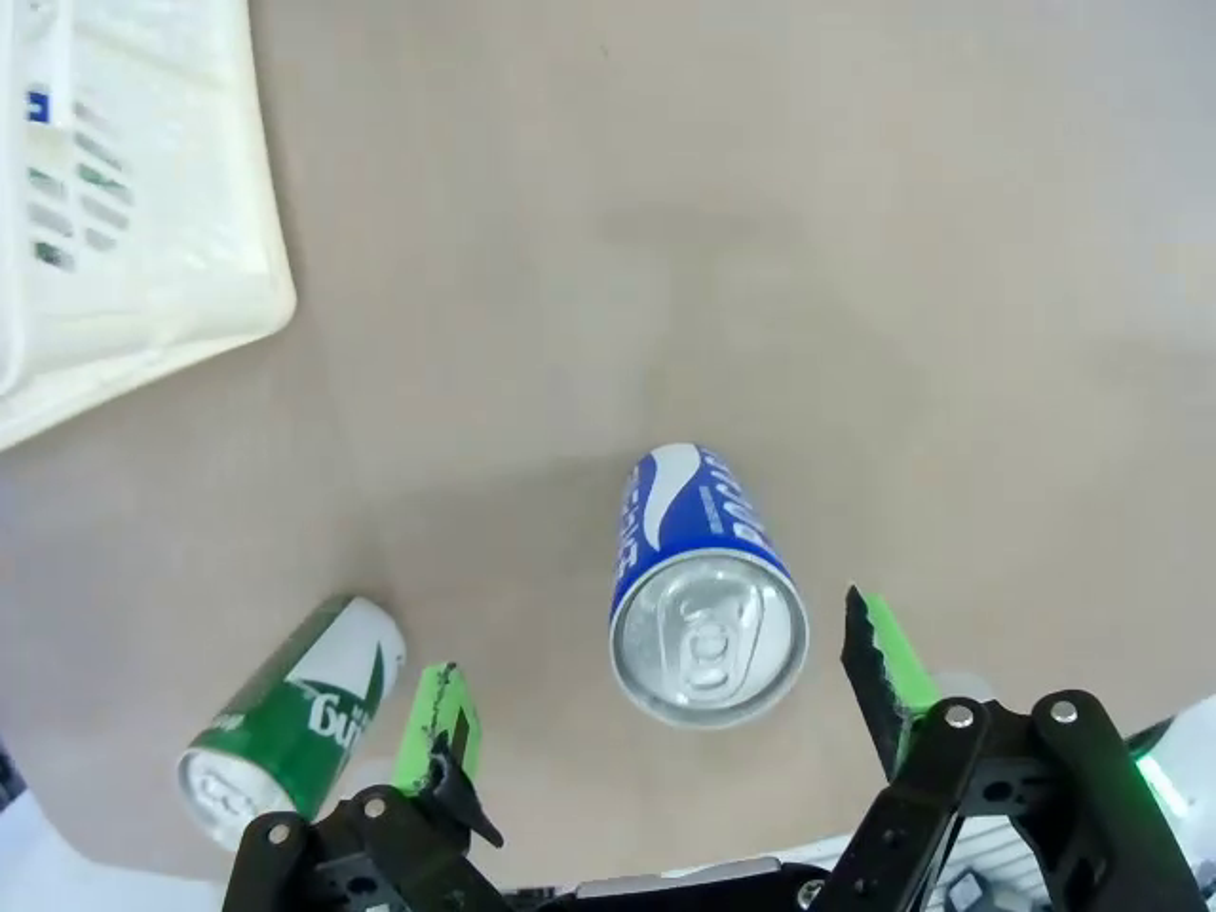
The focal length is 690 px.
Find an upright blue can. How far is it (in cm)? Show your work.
Position in the image: (702, 572)
Edges: (614, 586), (795, 586)
Apparent span = 795 - 614 = 181 px
Physical span ~ 4.7 cm
Depth = focal length * physical span / apparent span = 690 * 4.7 / 181 = 17.9 cm
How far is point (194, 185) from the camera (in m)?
0.209
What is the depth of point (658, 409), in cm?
29.0
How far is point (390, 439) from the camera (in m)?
0.298
